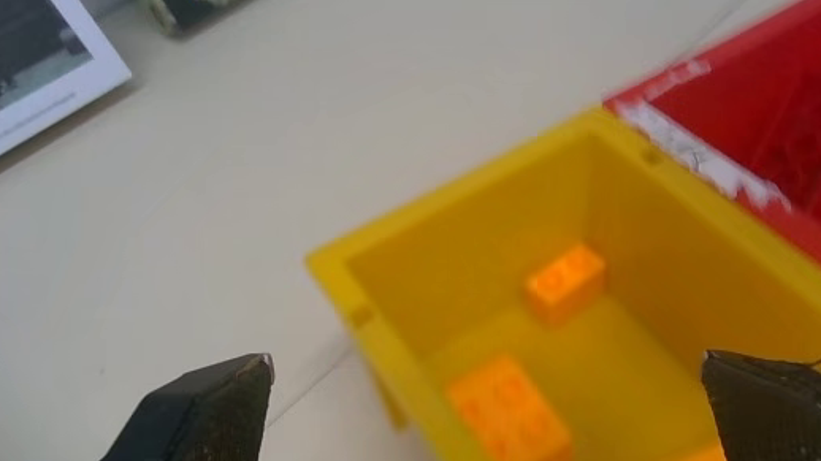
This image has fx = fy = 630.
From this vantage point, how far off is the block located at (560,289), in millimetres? 254 mm
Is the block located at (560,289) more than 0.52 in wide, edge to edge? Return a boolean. true
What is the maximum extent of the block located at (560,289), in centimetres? 3 cm
